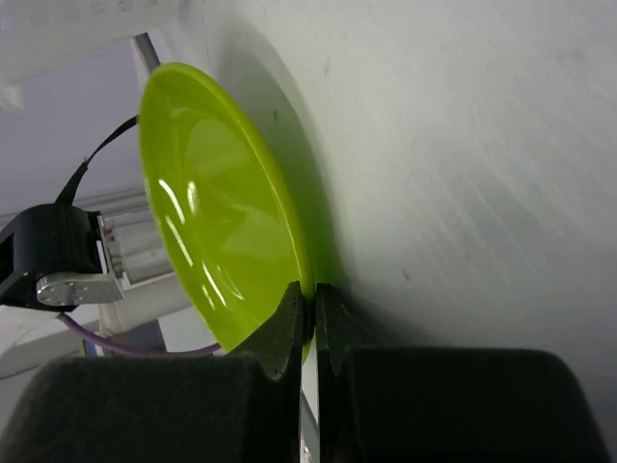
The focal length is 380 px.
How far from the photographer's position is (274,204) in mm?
163

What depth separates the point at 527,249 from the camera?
6.6 centimetres

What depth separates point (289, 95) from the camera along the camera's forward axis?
133 mm

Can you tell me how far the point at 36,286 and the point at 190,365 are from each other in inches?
13.35

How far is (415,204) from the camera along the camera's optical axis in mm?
89

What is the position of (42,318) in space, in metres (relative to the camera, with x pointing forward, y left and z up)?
(0.333, 0.240, -0.075)

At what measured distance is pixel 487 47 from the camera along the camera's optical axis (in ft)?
0.20

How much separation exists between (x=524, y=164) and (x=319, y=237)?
0.09 metres

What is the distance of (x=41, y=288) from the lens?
293 mm

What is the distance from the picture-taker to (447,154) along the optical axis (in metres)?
0.08

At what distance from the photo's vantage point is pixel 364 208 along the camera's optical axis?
4.33 inches

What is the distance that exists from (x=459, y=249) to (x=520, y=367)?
0.05m

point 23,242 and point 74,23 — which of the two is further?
point 23,242

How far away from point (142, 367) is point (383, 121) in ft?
0.25

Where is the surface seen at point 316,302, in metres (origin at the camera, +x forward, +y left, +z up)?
(0.122, -0.001, -0.022)

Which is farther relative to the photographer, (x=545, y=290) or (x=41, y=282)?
(x=41, y=282)

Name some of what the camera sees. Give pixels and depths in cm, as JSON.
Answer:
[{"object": "lime green plate", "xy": [217, 203], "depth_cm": 21.5}]

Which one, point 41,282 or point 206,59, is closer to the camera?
point 206,59
